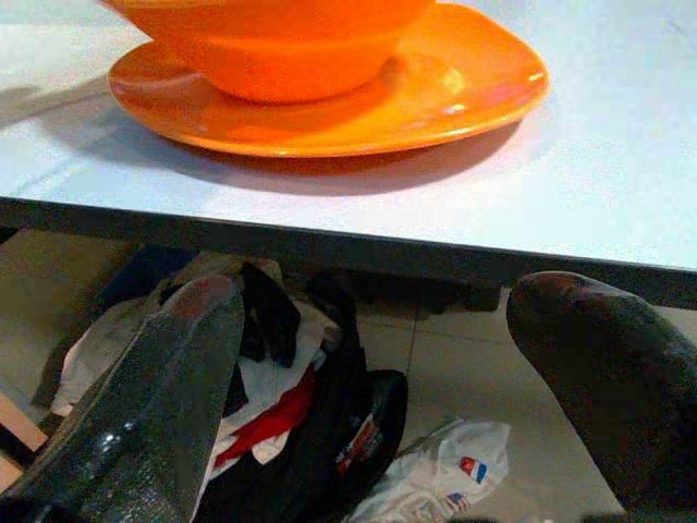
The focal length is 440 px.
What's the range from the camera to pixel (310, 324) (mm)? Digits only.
715
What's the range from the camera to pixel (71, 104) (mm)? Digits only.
242
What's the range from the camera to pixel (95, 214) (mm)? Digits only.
165
